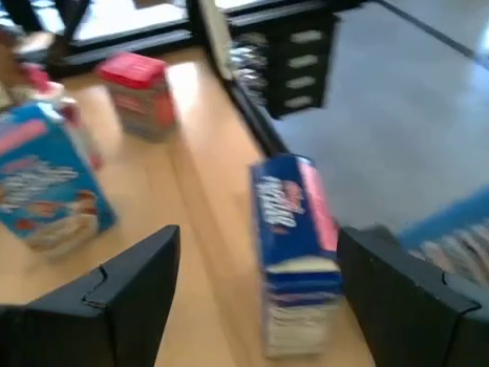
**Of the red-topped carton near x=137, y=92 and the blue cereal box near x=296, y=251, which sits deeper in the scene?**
From the camera's viewpoint, the farther of the red-topped carton near x=137, y=92 and the blue cereal box near x=296, y=251 is the red-topped carton.

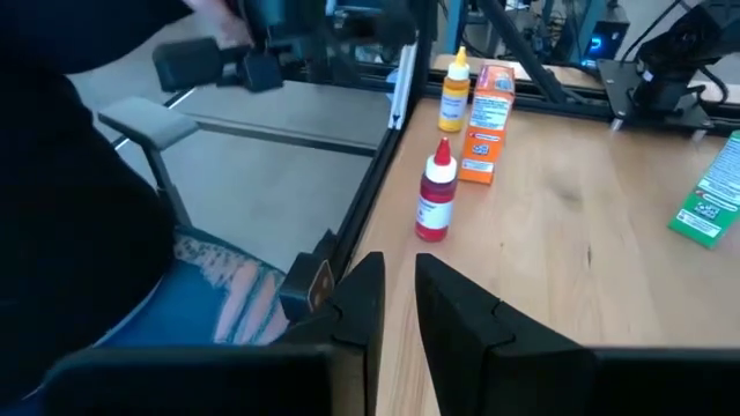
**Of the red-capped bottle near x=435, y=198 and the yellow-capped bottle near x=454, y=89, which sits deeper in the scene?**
From the camera's viewpoint, the farther of the red-capped bottle near x=435, y=198 and the yellow-capped bottle near x=454, y=89 is the yellow-capped bottle.

